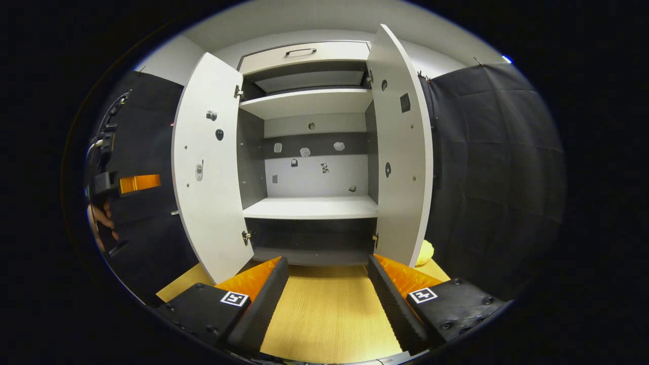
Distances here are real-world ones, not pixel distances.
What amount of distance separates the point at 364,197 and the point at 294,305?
568mm

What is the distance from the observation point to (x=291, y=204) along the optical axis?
626 mm

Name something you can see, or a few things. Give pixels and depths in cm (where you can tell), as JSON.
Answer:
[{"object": "white shoe cabinet", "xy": [310, 208], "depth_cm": 57.1}, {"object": "drawer", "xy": [303, 50]}]

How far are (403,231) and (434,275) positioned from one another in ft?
1.607

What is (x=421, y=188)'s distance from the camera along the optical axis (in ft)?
0.733

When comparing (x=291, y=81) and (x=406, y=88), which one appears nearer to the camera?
(x=406, y=88)

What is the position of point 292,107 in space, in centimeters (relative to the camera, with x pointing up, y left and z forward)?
(34.8, 12.9, 55.0)

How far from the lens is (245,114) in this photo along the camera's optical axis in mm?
499

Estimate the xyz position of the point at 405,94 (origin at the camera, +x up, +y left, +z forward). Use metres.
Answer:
(0.188, -0.143, 0.220)

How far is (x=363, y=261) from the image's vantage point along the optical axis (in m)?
0.511

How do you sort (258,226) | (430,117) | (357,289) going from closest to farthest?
(357,289) → (258,226) → (430,117)

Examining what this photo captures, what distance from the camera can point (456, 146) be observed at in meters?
0.777

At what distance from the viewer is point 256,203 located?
0.642 m

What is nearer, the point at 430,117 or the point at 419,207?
the point at 419,207

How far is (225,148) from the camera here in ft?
1.328

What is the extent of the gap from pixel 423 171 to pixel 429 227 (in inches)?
43.19

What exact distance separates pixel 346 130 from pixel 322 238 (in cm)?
57.1

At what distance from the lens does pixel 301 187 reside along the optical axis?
2.499 ft
